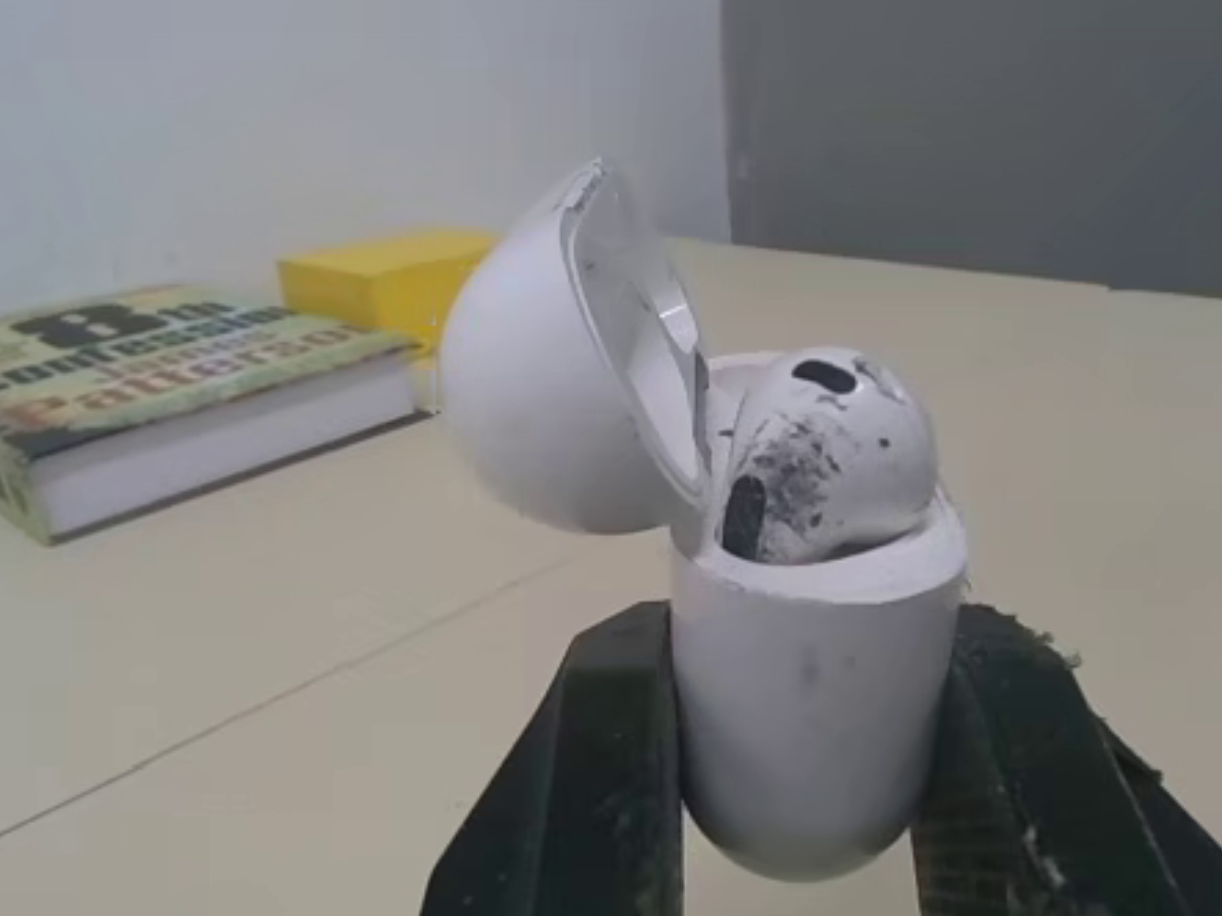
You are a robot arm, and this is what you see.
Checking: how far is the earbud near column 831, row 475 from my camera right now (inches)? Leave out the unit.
3

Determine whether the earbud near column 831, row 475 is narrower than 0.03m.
Yep.

